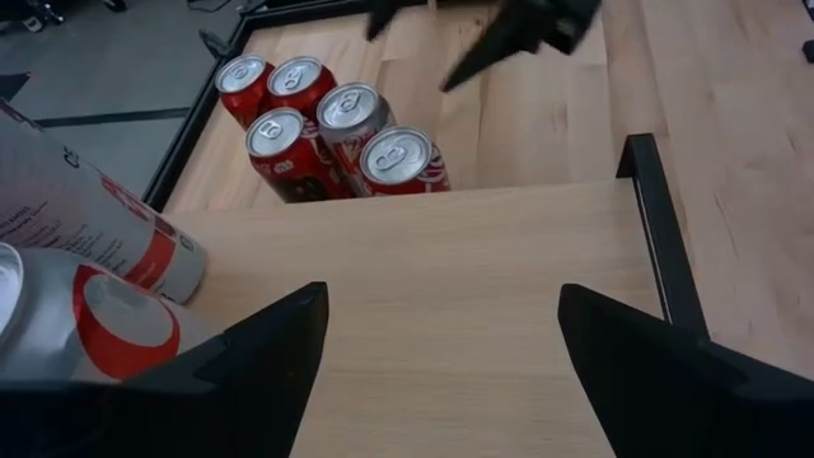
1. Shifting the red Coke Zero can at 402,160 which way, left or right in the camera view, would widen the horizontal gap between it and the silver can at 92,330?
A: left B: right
B
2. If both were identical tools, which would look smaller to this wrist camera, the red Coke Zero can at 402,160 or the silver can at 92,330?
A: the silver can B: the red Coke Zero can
B
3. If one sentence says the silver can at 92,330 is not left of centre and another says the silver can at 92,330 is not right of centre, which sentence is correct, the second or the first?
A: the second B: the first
A
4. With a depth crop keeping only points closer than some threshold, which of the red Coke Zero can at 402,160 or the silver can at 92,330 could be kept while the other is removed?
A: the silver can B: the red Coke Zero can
A
